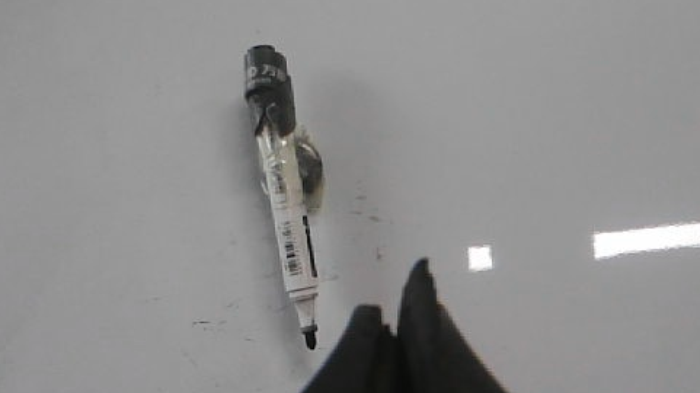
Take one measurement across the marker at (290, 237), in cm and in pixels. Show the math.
Actual size: about 13.7 cm
Edges: (261, 45), (307, 346)
Size in pixels = sqrt((307 - 261)^2 + (346 - 45)^2) = 304 px
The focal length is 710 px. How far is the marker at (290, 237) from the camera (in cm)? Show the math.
Distance from the camera = focal length * actual size / size in pixels = 710 * 13.7 / 304 = 32.0 cm
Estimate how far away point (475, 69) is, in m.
0.351
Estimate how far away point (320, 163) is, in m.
0.340
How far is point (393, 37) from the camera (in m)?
0.354
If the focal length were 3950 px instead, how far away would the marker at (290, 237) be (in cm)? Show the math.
Distance from the camera = focal length * actual size / size in pixels = 3950 * 13.7 / 304 = 178.0 cm
